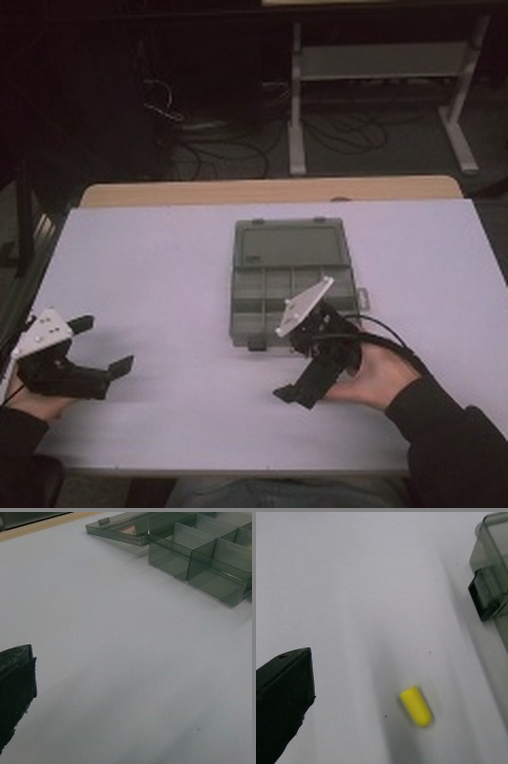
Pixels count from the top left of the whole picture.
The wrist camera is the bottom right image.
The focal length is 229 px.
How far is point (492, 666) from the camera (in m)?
0.152
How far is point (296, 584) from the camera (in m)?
0.179
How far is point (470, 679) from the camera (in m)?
0.151
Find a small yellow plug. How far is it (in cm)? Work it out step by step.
Position in the image: (416, 706)
Edge pixels: (406, 689), (427, 726)
Apparent size = √((427 − 406)² + (726 − 689)²) = 43 px
Physical size ≈ 2.5 cm
Depth = focal length × physical size / apparent size = 229 × 2.5 / 43 = 13.3 cm
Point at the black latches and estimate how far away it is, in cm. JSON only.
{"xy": [482, 594], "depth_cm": 14.1}
